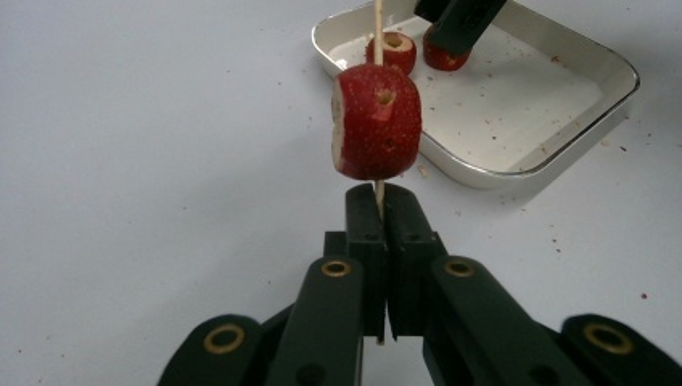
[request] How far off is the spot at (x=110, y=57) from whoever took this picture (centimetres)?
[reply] Approximately 20.8 cm.
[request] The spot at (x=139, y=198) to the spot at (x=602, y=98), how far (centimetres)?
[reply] Close to 25.7 cm.
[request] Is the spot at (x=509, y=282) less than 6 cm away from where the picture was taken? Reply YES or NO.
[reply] NO
